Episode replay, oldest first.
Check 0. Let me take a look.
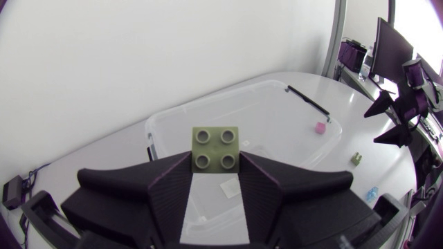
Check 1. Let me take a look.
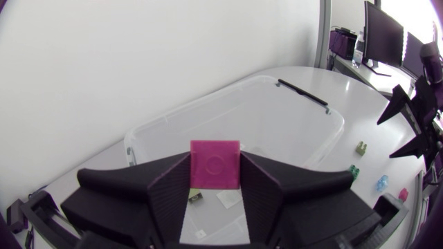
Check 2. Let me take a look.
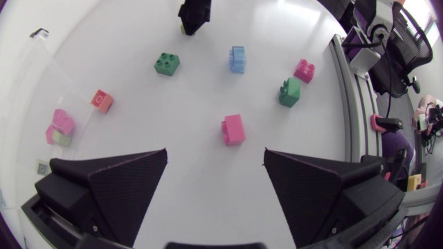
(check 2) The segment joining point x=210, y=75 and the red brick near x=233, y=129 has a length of 109 millimeters.
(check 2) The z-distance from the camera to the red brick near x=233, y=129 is 181 millimeters.
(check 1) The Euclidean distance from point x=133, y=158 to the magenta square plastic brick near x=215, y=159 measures 144 millimeters.
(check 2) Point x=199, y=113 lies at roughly 223 millimeters from the camera.
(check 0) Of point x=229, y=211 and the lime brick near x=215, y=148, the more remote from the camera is point x=229, y=211.
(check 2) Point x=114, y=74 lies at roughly 258 millimeters from the camera.
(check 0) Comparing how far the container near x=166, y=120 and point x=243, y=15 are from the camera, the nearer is the container near x=166, y=120.
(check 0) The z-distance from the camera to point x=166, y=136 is 257 millimeters.
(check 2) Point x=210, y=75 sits 248 millimeters from the camera.
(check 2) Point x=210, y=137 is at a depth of 210 millimeters.
